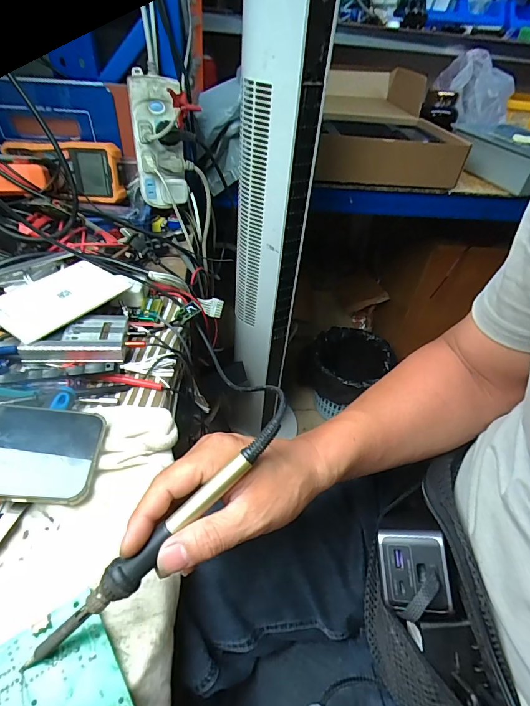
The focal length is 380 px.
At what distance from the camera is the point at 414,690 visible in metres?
0.262

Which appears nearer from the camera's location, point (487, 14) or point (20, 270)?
point (20, 270)

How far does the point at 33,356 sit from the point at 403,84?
1.354 metres

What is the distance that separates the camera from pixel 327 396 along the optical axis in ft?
3.639

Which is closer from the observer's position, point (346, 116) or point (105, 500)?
point (105, 500)

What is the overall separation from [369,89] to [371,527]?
1.165m

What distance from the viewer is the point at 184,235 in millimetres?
625

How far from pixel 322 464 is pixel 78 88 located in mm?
546

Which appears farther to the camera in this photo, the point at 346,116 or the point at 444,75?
the point at 444,75

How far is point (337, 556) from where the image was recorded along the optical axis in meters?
0.358

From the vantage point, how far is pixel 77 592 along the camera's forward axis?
0.855 ft

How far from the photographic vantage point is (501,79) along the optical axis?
1.064 m

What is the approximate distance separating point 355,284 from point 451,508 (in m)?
1.273

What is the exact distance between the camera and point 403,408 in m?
0.332

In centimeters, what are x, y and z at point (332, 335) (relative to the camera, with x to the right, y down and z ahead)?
(21.2, -5.4, 117.7)

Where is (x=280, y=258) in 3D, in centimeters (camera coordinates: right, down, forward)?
(2.8, -17.1, 68.2)

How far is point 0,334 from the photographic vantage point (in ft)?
1.409

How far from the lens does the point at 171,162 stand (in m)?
0.559

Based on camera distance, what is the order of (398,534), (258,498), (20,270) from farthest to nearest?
(20,270), (398,534), (258,498)

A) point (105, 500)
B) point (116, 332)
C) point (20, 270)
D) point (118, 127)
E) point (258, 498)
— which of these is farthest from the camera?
point (118, 127)

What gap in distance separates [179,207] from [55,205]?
0.664 ft

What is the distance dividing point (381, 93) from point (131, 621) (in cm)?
139.6

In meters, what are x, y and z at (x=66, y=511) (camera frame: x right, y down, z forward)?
(-0.155, 0.124, 0.294)
